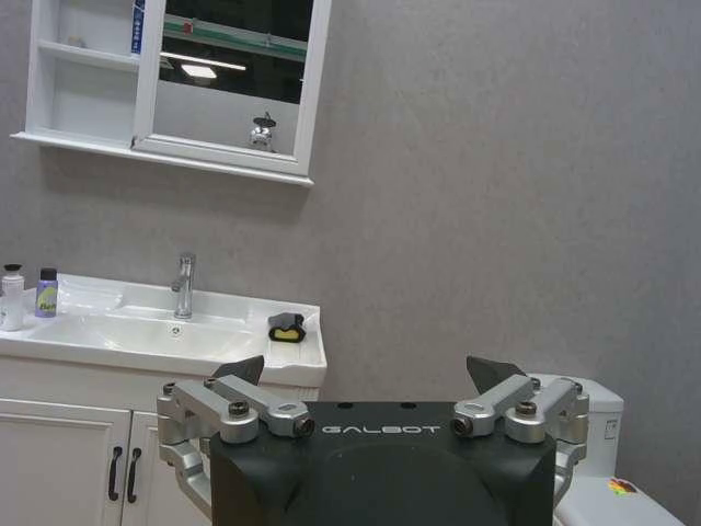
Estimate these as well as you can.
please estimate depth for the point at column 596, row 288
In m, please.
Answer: about 1.382 m
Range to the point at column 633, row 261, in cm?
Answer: about 138.0 cm
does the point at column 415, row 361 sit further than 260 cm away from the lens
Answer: no
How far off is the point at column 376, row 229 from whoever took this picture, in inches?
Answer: about 51.2 in
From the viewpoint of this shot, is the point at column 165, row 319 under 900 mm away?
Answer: no
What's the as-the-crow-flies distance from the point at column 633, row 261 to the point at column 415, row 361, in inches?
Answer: about 30.8 in
